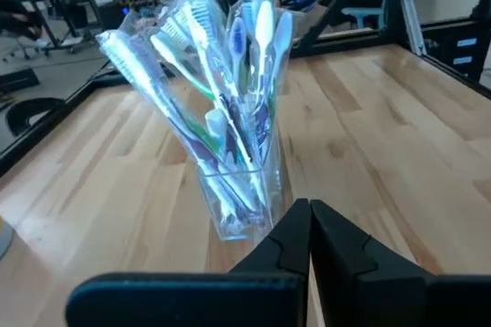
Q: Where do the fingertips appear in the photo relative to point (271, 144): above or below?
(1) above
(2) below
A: 2
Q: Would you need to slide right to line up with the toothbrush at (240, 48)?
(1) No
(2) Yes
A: 1
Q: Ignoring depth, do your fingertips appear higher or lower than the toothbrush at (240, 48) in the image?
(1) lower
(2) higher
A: 1
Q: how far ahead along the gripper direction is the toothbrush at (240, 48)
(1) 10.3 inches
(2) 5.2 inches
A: 2
